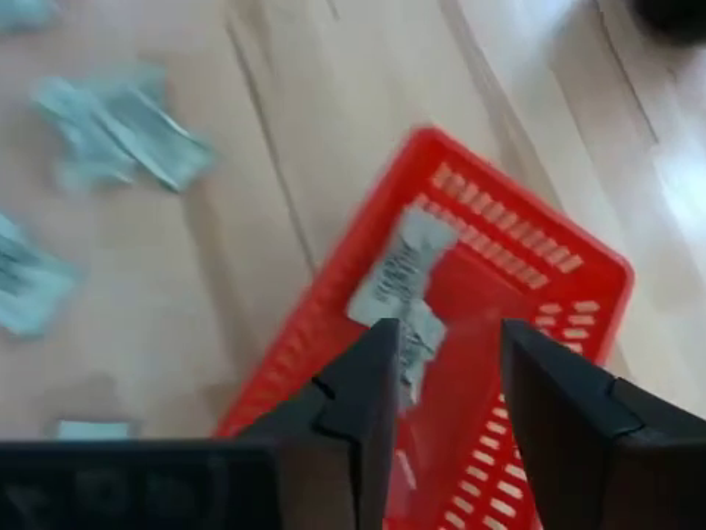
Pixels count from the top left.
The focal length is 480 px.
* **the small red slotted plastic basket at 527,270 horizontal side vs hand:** right
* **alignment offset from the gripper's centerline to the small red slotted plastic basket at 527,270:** right by 4.3 centimeters and down by 3.0 centimeters
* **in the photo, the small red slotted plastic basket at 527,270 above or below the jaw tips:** above
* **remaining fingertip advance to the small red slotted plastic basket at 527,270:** 12.1 centimeters
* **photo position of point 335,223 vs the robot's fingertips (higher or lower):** higher
